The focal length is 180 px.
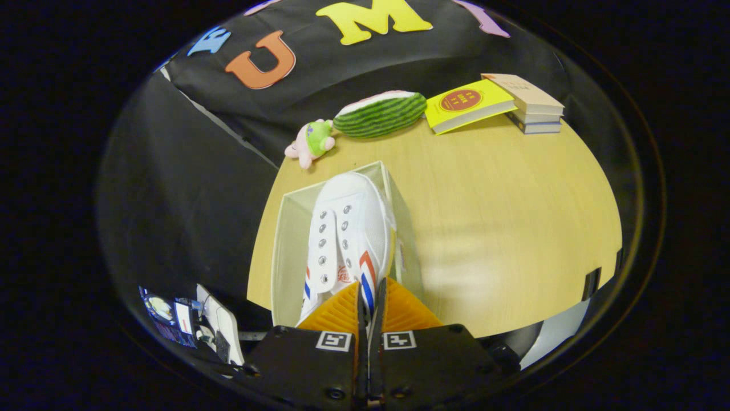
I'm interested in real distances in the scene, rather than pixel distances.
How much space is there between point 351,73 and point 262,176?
759 mm

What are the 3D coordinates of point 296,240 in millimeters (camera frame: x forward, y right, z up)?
(289, -124, -64)

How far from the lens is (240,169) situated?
0.767 m

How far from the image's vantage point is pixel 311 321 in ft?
0.260

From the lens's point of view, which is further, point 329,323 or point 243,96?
point 243,96

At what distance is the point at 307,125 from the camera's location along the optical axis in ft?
1.716

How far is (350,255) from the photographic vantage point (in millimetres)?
138

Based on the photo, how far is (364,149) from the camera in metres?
0.550

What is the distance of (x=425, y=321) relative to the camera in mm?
79

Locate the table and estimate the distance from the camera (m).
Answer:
(513,229), 0.263 m

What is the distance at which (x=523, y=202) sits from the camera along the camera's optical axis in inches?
10.76

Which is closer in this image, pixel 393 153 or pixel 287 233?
pixel 287 233

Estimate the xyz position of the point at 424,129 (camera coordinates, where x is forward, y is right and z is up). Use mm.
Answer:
(502, 166, 277)

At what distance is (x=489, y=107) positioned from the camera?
33.1 cm

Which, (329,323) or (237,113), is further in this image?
(237,113)

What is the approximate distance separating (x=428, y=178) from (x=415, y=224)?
13.0 centimetres

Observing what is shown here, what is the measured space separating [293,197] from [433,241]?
269mm

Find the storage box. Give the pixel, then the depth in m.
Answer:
[284,251], 0.255 m

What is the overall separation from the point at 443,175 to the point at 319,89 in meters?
0.606
